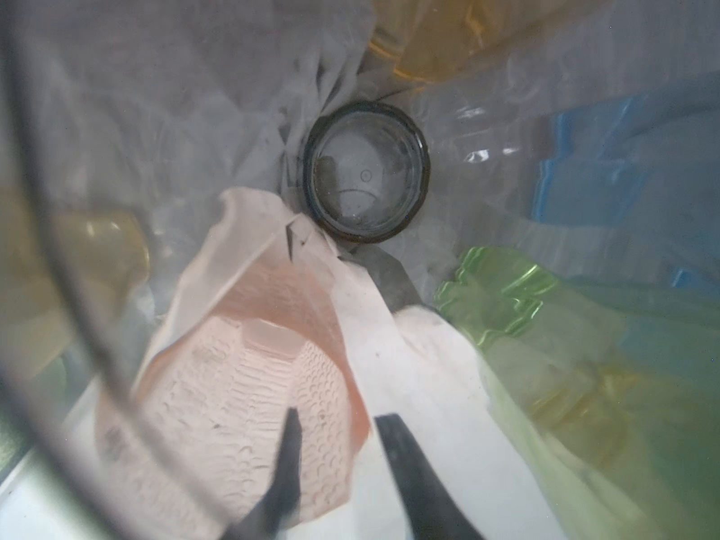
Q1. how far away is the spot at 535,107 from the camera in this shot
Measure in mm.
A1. Maybe 154 millimeters.

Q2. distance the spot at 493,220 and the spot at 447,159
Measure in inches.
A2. My estimate is 1.6 inches.

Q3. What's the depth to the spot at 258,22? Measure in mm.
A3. About 126 millimeters.

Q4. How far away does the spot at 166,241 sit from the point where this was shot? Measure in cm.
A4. Looks like 14.4 centimeters.

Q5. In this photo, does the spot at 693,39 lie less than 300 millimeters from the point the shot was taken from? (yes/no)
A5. Yes.

